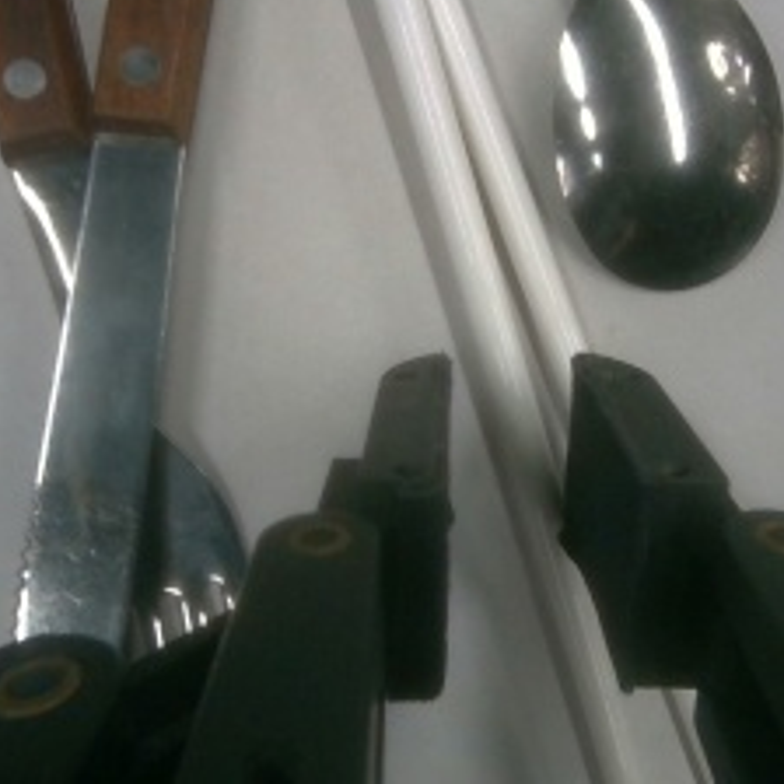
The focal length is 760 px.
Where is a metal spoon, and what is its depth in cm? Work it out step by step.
Location: (666, 117)
Edge pixels: (554, 117), (782, 117)
Size in pixels = 782 − 554 = 228 px
Real size ≈ 3.5 cm
Distance from the camera = focal length × real size / size in pixels = 760 × 3.5 / 228 = 11.7 cm
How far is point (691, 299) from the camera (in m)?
0.123
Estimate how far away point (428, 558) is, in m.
0.071
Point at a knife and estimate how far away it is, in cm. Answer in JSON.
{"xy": [96, 379], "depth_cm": 10.7}
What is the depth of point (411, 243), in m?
0.121
